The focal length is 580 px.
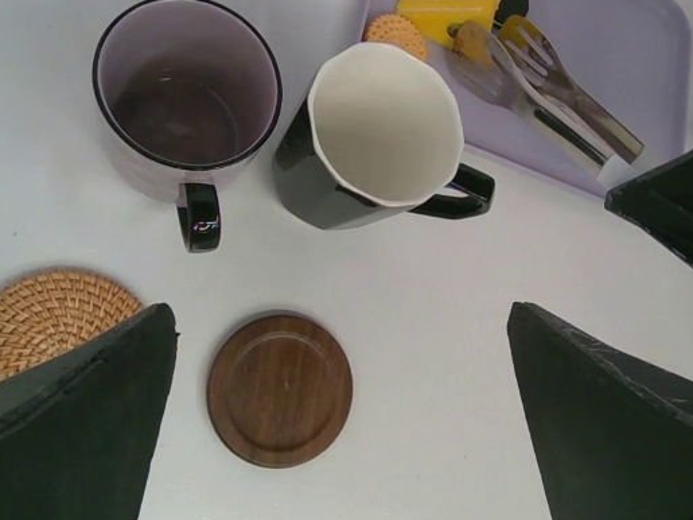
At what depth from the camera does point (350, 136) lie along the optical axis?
34.5 cm

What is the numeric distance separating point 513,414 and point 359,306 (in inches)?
5.43

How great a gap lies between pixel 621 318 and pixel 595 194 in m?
0.101

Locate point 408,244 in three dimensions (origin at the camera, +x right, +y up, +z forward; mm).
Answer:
(43, 11, 400)

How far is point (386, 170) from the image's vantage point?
32.7cm

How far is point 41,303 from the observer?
0.310 meters

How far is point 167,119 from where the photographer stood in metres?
0.347

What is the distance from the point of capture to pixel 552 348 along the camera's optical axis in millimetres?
121

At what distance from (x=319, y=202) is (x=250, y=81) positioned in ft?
0.257

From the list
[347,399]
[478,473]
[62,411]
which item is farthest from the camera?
[478,473]

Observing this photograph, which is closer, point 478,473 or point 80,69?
point 80,69

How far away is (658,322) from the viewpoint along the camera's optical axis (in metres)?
0.472

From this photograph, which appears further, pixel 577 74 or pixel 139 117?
pixel 577 74

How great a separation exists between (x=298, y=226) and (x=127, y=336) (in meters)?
0.258

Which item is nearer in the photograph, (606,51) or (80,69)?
(80,69)

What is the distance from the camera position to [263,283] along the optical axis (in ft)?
1.181

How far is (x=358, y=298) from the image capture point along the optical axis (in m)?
0.381

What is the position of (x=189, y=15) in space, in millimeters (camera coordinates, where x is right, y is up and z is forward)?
(-80, 124, 290)

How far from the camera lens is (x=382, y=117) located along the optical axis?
0.323 metres

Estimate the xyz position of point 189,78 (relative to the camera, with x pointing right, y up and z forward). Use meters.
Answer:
(-0.095, 0.109, 0.345)

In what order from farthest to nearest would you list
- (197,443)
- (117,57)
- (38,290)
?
(197,443) > (38,290) > (117,57)

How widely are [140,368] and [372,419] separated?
0.268 metres

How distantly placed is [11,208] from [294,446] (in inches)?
8.25
